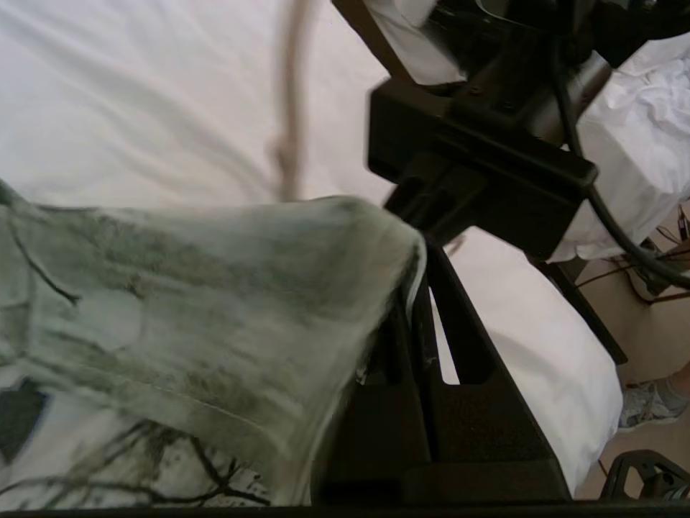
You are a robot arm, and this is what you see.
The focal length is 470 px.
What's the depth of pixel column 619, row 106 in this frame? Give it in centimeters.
Roughly 83.2 cm
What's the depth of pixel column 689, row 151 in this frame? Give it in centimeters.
Roughly 87.5 cm
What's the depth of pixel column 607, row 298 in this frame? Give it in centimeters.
Roughly 156.4 cm
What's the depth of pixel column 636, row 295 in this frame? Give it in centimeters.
Roughly 164.3 cm
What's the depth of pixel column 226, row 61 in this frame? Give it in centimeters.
Roughly 42.5 cm
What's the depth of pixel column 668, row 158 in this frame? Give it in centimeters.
Roughly 84.9 cm
